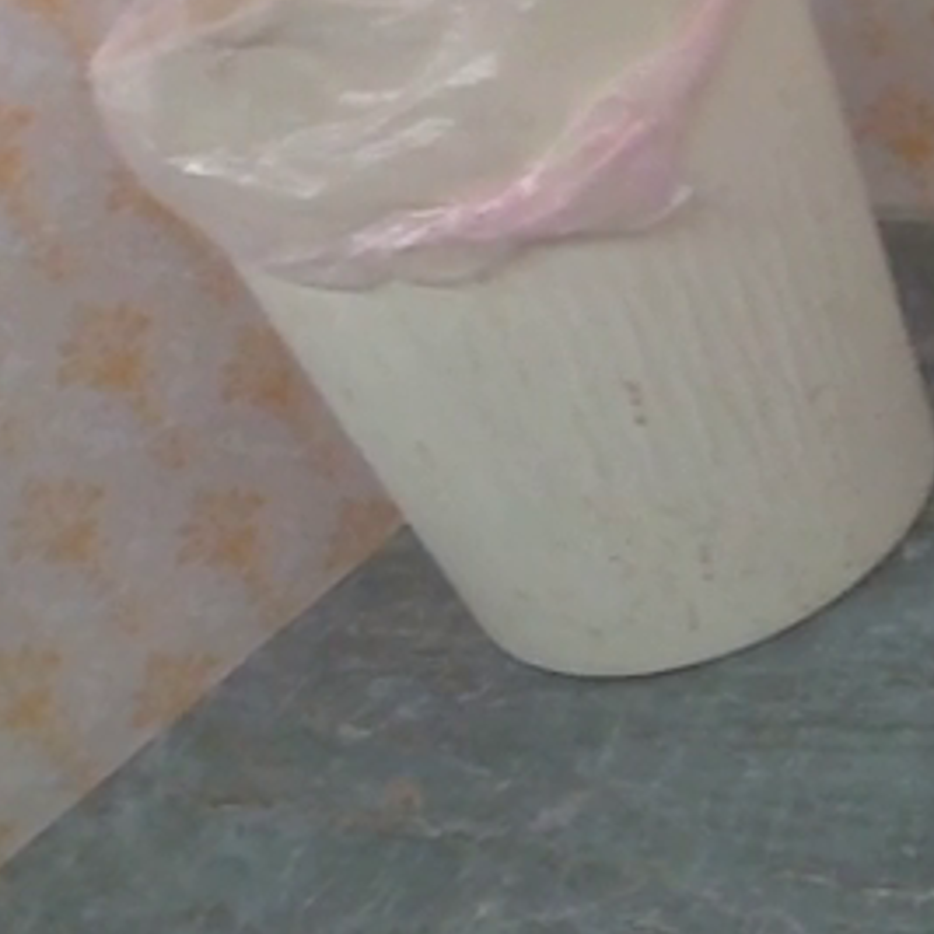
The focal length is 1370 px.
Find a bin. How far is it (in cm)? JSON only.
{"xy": [491, 103], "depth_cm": 40.9}
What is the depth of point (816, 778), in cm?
45.4
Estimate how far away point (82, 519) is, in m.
0.730
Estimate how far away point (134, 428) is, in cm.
73.9
